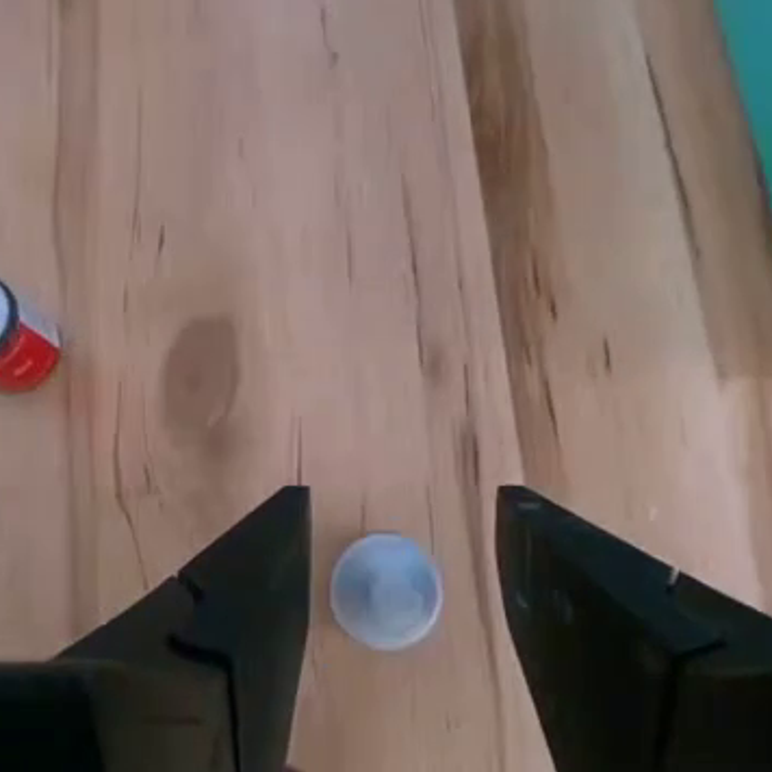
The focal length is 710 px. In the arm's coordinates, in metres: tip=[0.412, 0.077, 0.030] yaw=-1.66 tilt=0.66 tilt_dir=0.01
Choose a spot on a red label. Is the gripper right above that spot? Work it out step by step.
Red label: pixel (18, 361)
Going straight down, the gripper lands at: (408, 535)
Offset right in the image ~ -0.076 m
Offset up in the image ~ 0.031 m
Image right, in the arm's axes = (cos(yaw), sin(yaw)) = (cos(-1.66), sin(-1.66)) = (-0.089, -0.996)
Image up, in the arm's axes = (-sin(yaw), cos(yaw)) = (0.996, -0.089)
Move = offset right * image right + offset up * image up = -0.076 * (-0.089, -0.996) + 0.031 * (0.996, -0.089) = (0.038, 0.073) m
Target = tip + move = (0.412, 0.077) + (0.038, 0.073) = (0.450, 0.150) m
Distance to move = sqrt(0.038**2 + 0.073**2) = 0.082 m
Lined up (within 0.02 m)? 0.082 >= 0.02, so no
